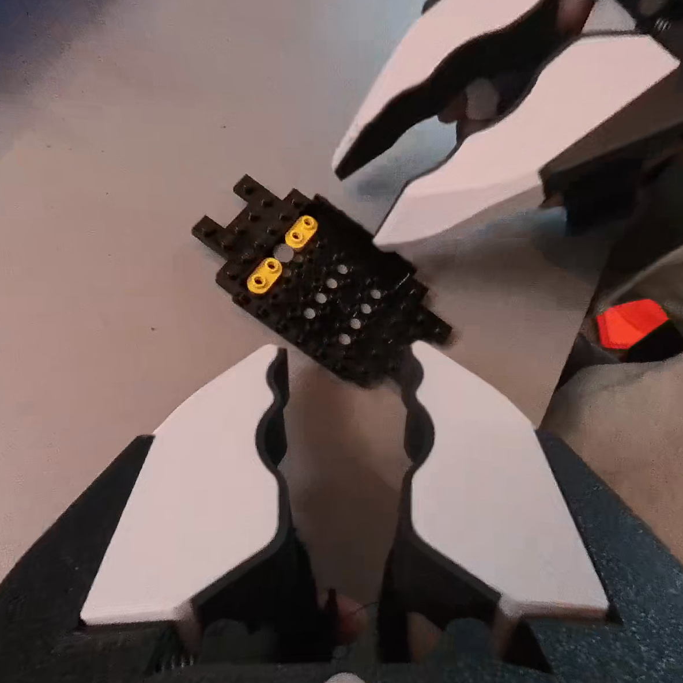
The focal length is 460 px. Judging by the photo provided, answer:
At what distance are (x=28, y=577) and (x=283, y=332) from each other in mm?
106

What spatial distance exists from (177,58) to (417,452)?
0.607ft

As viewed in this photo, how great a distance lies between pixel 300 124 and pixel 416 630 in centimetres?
19.8

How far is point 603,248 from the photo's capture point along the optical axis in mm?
239

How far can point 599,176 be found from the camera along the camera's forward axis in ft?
0.496

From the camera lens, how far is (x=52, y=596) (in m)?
0.062

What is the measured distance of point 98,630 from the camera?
0.059 meters

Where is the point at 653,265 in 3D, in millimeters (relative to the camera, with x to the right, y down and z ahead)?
(157, -36, 235)

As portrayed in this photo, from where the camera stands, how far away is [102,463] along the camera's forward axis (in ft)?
0.441

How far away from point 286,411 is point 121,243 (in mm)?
80

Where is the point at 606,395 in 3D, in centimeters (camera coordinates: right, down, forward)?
(13.9, 3.0, 24.0)

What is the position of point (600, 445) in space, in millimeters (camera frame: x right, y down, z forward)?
(127, 53, 223)

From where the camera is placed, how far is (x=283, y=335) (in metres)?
0.162

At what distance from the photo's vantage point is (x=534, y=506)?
0.244 ft

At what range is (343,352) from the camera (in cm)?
16.6

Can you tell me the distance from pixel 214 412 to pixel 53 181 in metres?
0.116

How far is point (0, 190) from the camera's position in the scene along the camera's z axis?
0.156 metres
